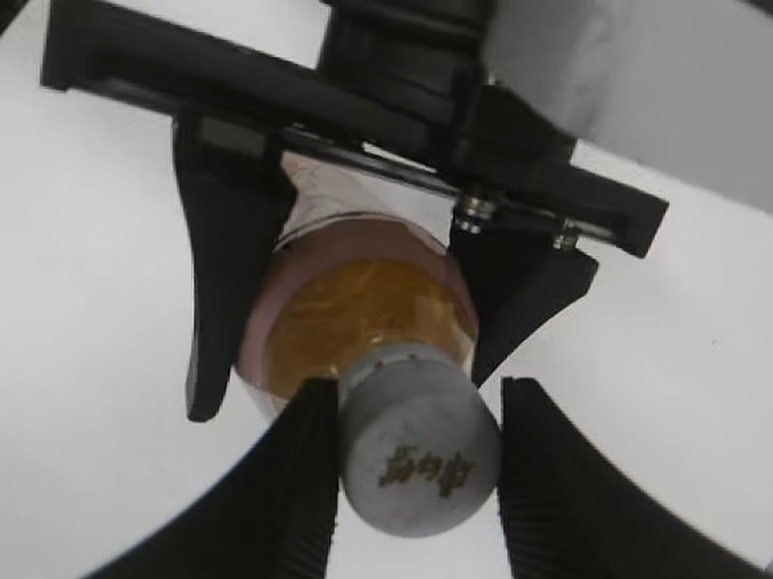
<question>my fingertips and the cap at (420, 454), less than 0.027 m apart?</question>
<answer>Yes.</answer>
